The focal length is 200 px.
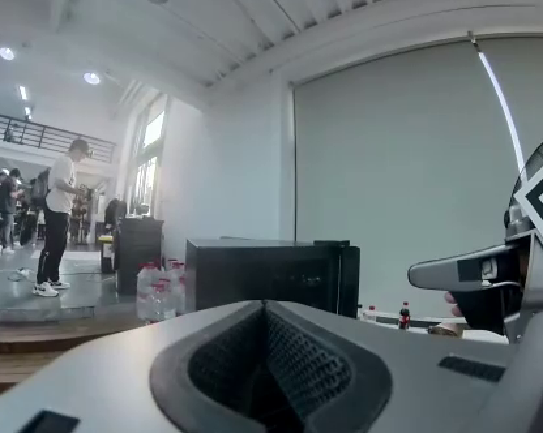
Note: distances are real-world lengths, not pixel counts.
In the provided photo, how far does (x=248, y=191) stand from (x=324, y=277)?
4.987 feet

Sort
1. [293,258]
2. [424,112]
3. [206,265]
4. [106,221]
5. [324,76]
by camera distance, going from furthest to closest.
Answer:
[106,221], [324,76], [424,112], [293,258], [206,265]

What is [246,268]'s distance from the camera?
0.458 meters

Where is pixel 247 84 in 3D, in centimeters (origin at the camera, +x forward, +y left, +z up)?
(216.9, 29.3, 166.1)

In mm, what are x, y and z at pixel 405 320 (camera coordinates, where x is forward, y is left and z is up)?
(1142, -919, -720)

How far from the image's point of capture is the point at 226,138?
2.263 metres

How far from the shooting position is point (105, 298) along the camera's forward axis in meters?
1.800

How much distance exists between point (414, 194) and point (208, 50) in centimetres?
262.8

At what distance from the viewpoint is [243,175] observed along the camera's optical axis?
2032 mm

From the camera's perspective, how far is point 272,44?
71.79 inches

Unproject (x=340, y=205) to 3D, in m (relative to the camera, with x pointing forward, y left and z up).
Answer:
(1.712, -0.610, 0.096)

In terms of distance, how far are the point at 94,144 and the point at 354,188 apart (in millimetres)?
7051

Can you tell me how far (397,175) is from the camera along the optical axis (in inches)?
57.09

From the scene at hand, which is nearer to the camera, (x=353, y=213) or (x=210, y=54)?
(x=353, y=213)

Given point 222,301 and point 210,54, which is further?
point 210,54

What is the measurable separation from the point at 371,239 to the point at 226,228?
1.430 meters

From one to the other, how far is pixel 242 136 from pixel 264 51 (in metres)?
1.094

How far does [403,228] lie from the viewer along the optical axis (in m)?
1.410

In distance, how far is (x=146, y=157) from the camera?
4567mm

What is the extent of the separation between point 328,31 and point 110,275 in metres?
4.302

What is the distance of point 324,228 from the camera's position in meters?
1.773

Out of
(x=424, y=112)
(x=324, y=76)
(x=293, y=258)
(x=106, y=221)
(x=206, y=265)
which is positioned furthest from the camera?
(x=106, y=221)

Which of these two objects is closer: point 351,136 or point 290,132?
point 351,136
